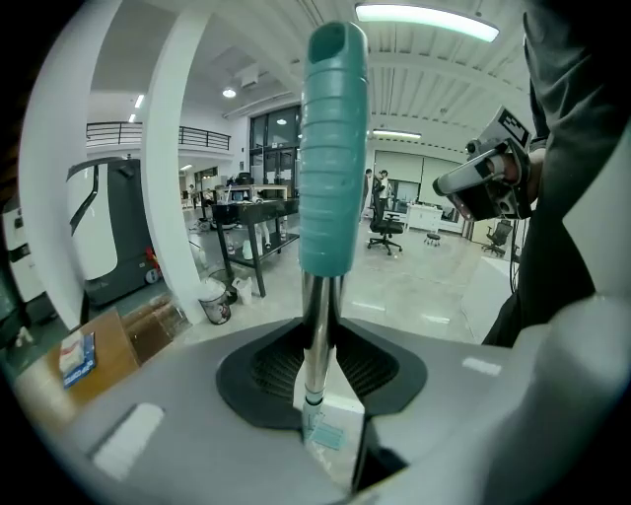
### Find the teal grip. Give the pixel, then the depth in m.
column 333, row 148, 0.07 m

